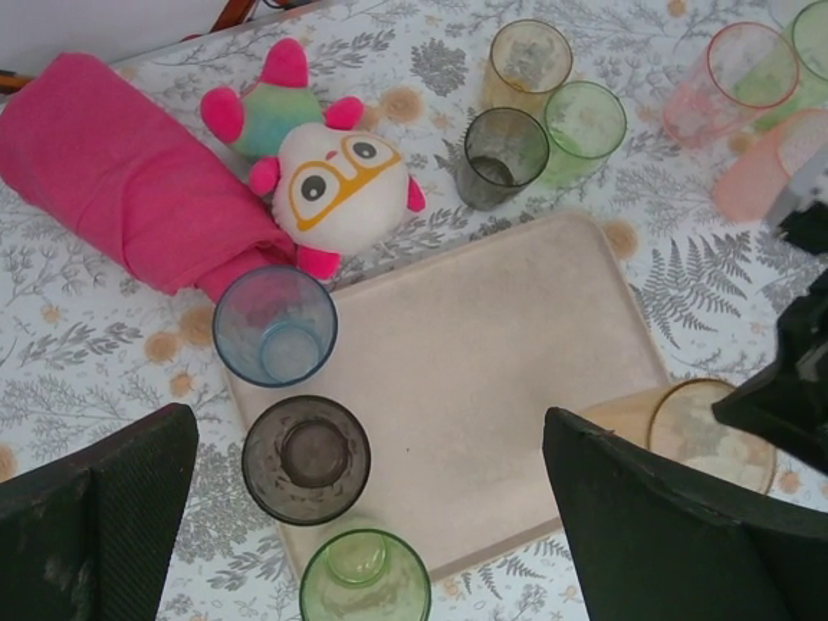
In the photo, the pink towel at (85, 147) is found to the left of the gripper.
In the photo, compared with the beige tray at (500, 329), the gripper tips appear lower.
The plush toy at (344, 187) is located 34.1 cm from the end effector's fingertips.
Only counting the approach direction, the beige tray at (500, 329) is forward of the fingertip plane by 27.1 cm.
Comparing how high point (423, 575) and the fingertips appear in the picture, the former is lower.
